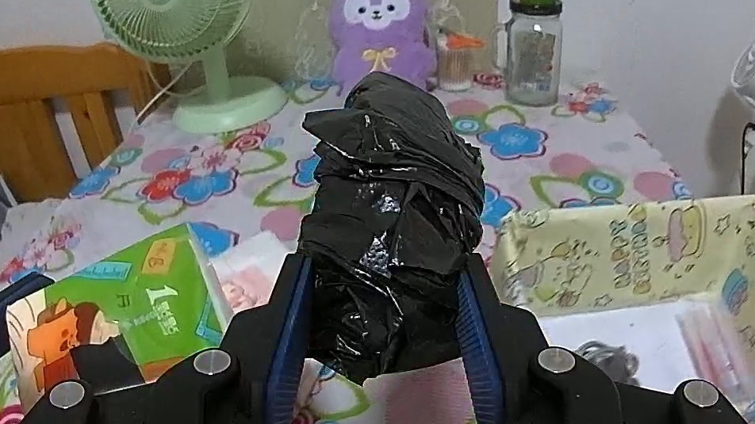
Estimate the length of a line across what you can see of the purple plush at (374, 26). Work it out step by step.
True size ≈ 13.1 cm
Edges: (329, 30), (424, 22)
Size in pixels = √((424 − 329)² + (30 − 22)²) = 95 px
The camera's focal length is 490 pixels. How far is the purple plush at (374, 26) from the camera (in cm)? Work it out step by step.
Depth = focal length × true size / size in pixels = 490 × 13.1 / 95 = 67.6 cm
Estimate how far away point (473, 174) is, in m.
0.132
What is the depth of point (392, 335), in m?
0.105
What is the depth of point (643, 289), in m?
0.291
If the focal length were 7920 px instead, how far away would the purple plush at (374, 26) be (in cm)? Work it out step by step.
Depth = focal length × true size / size in pixels = 7920 × 13.1 / 95 = 1092.1 cm
